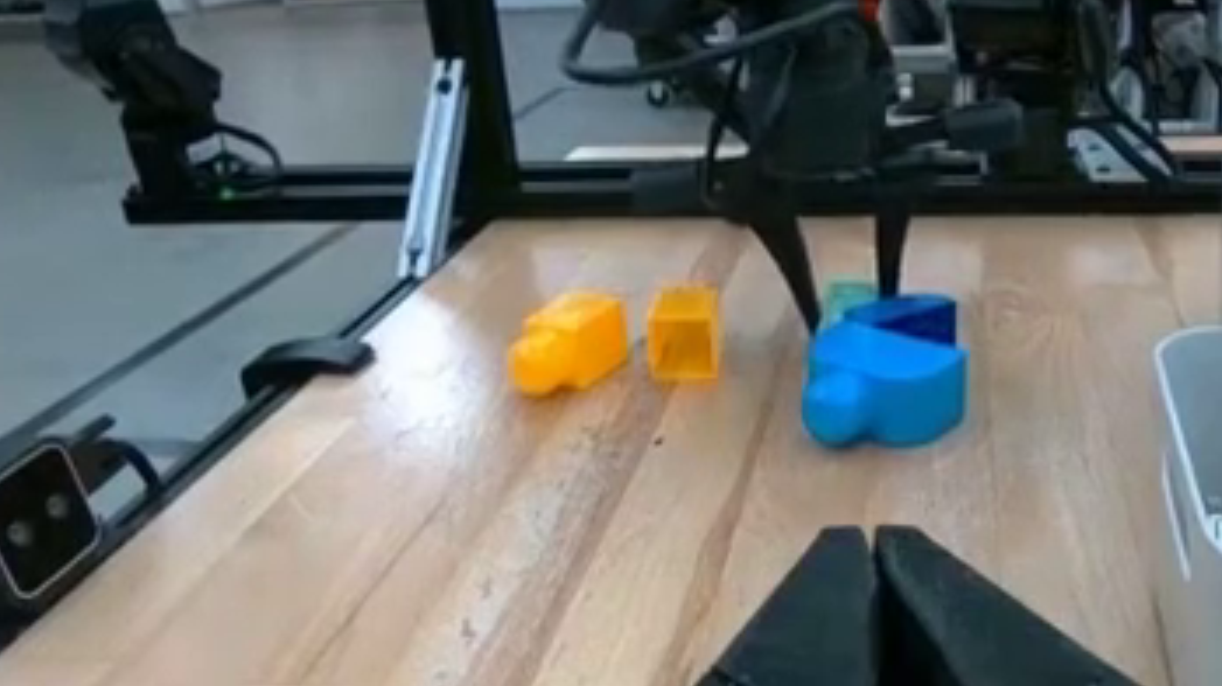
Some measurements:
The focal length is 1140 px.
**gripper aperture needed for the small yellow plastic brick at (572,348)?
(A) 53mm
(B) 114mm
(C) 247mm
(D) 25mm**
A

